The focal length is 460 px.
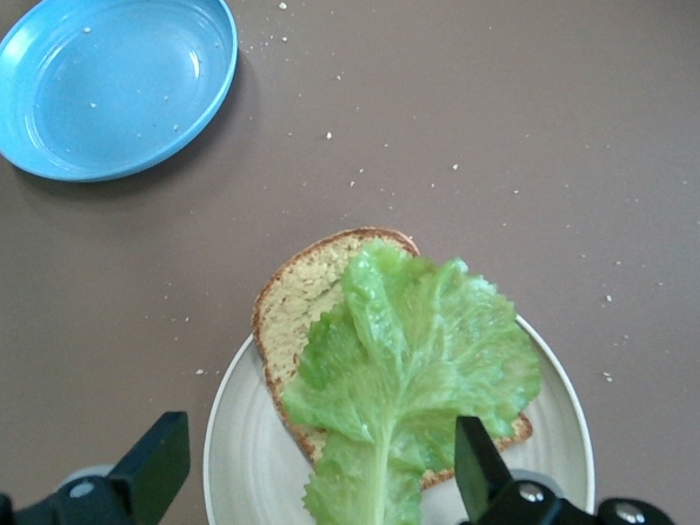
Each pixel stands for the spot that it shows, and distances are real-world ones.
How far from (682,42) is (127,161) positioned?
1.390 ft

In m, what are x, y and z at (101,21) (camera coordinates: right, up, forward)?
(-0.209, 0.203, 0.382)

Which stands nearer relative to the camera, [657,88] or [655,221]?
[655,221]

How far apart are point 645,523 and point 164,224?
1.024 feet

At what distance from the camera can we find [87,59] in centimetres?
37.5

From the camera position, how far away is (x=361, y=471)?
213 mm

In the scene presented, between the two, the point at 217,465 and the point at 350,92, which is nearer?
the point at 217,465

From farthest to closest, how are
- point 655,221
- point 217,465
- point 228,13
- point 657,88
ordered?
point 228,13 → point 657,88 → point 655,221 → point 217,465

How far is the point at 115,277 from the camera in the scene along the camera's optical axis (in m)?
0.314

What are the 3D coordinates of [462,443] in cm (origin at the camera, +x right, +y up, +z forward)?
(3.4, -5.4, 13.6)

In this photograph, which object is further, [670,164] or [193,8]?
[193,8]

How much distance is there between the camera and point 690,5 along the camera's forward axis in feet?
1.129

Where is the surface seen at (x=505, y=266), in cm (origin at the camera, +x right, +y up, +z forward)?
(9.9, -0.3, 28.9)

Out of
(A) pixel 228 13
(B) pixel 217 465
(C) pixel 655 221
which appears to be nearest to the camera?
(B) pixel 217 465

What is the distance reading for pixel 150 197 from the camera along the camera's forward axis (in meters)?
0.333

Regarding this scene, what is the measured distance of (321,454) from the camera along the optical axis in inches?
8.99

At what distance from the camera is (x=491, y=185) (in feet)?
1.014

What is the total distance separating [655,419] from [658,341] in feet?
0.147

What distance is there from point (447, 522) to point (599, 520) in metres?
0.168

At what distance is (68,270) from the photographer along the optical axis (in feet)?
1.048

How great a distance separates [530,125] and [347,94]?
0.136 metres

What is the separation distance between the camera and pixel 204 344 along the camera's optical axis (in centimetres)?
29.1

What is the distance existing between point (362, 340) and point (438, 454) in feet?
0.213
